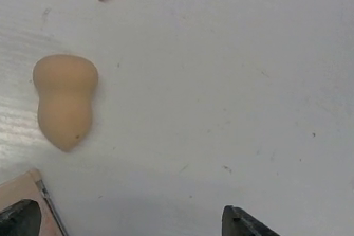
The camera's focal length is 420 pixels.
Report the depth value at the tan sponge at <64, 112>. 24.3 cm.
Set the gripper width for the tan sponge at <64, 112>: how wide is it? 3.2 cm.
